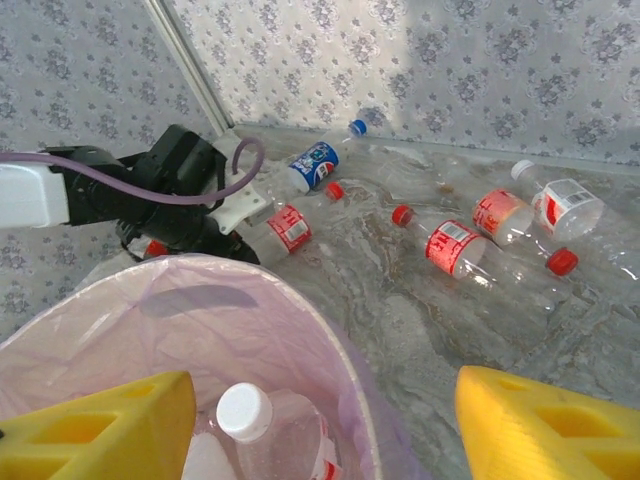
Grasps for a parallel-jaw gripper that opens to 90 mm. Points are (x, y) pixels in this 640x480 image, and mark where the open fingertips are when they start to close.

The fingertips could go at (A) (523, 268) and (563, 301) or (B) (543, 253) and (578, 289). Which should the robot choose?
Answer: B

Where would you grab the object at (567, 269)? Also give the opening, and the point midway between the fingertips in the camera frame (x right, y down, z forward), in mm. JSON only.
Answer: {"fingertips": [[544, 260], [575, 284]], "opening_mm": 44, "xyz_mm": [284, 38, 463]}

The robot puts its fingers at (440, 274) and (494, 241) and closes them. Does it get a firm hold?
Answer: Yes

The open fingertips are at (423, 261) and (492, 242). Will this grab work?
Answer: Yes

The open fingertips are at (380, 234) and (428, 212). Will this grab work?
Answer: Yes

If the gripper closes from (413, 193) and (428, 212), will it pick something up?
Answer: No

